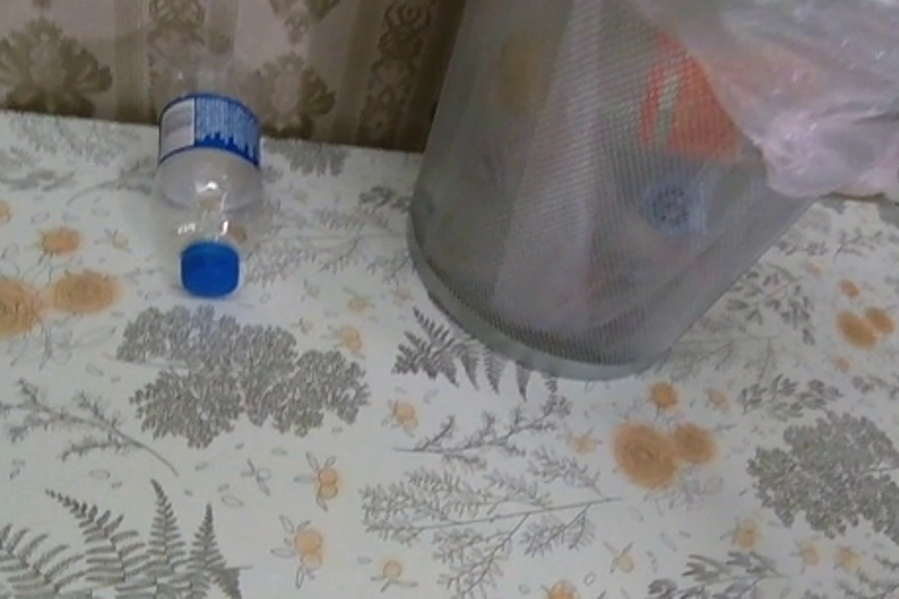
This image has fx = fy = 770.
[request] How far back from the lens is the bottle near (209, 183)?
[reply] Estimated at 16.5 in.
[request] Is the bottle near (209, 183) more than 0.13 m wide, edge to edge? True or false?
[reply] false
